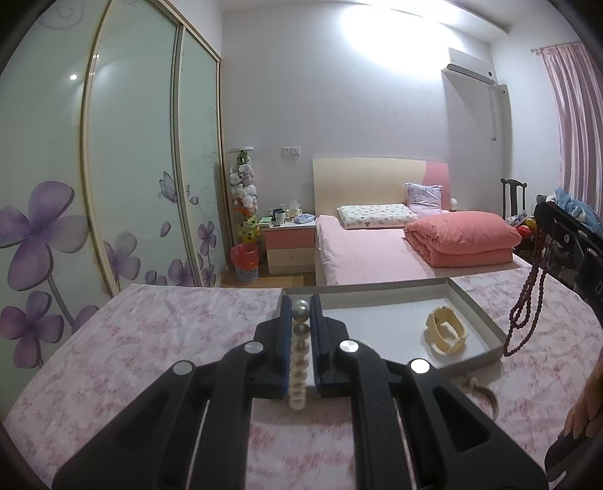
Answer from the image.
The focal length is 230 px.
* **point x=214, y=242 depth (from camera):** 1.94 metres.
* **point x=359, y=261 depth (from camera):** 1.29 metres.
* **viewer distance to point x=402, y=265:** 1.21 metres.
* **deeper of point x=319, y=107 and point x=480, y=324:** Point x=319, y=107.
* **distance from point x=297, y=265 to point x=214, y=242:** 0.77 metres.
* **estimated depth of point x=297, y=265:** 2.09 metres.
